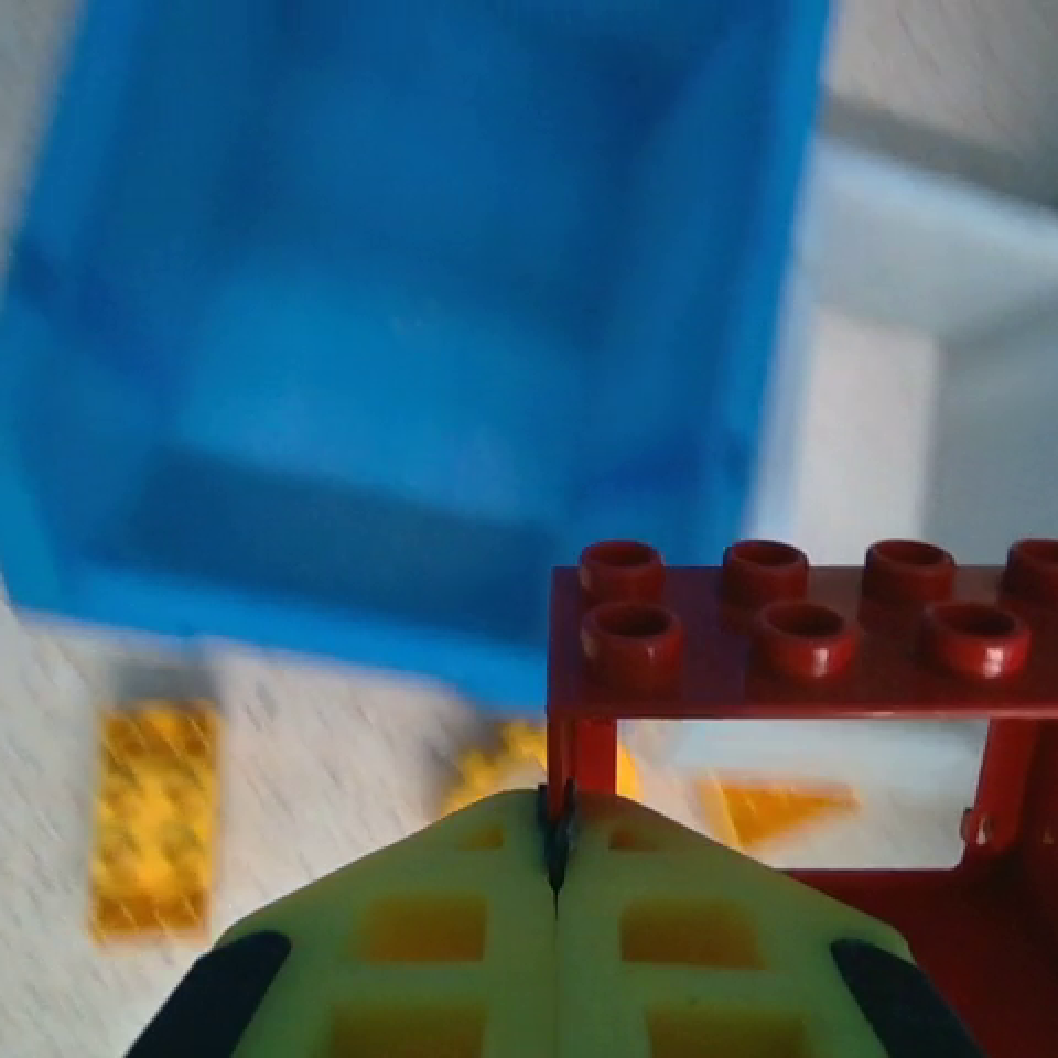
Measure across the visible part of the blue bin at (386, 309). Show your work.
Physical size ≈ 15.2 cm
Edges: (12, 242), (766, 370)
Size in the image = √((766 - 12)² + (370 - 242)²) = 765 px
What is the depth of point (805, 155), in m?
0.194
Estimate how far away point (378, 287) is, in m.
0.277
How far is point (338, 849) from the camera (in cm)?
26.5
